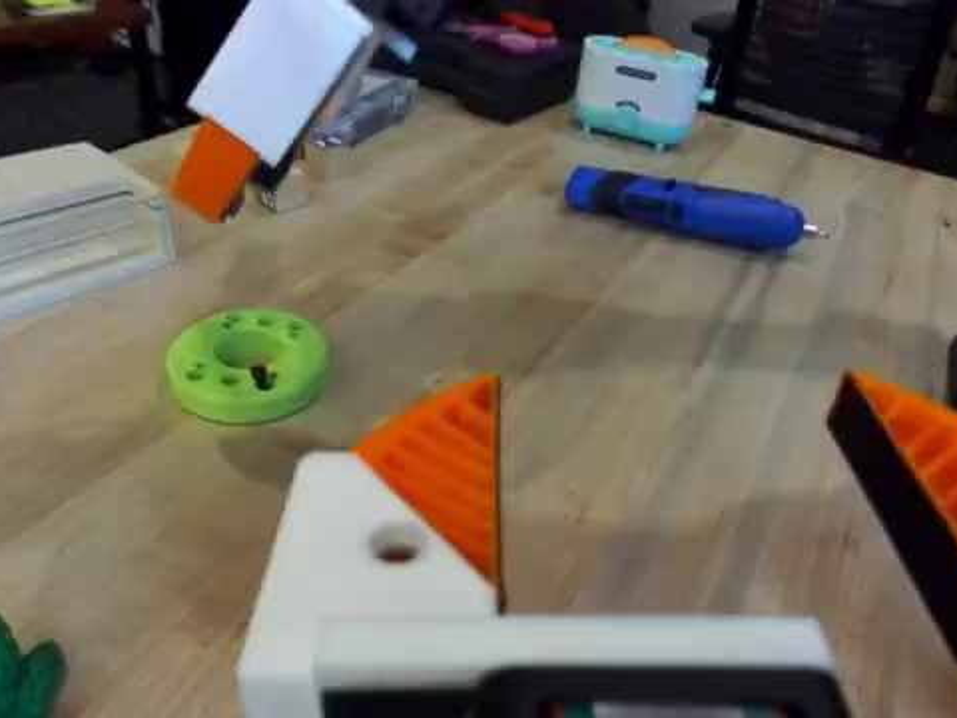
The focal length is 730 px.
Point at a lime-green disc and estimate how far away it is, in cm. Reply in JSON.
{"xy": [242, 348], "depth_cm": 43.1}
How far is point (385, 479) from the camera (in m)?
0.154
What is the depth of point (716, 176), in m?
0.758
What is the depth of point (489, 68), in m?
0.782
